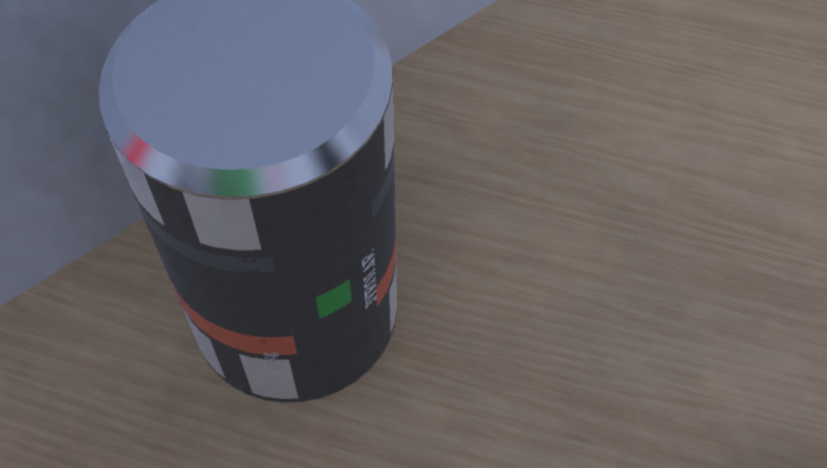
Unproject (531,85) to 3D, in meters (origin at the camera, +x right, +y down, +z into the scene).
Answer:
(0.045, -0.057, 0.372)

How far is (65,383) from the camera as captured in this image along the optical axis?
0.31m

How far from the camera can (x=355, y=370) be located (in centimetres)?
29.5

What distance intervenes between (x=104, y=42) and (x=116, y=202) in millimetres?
68

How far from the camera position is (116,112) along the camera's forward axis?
21.0 cm

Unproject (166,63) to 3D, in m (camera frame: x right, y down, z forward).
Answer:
(-0.055, -0.038, 0.216)

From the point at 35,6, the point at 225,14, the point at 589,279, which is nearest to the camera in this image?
the point at 225,14

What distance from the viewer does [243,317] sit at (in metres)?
0.25

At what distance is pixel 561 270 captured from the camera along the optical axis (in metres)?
0.33

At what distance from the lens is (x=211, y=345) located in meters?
0.28

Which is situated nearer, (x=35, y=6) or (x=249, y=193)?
(x=249, y=193)

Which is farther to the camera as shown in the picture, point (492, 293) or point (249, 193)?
point (492, 293)

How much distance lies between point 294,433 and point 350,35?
0.13m

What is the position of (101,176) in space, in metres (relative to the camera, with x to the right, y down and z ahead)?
(-0.100, -0.018, 0.310)

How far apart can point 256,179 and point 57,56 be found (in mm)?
98

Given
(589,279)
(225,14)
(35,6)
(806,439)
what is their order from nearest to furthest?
1. (225,14)
2. (35,6)
3. (806,439)
4. (589,279)

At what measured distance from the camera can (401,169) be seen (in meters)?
0.35

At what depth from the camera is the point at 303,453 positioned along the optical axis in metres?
0.29

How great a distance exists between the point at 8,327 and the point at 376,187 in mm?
156

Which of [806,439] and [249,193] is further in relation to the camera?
[806,439]

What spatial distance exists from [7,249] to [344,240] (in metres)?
0.13

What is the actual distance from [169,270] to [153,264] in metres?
0.08

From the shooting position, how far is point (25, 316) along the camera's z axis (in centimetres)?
31.9
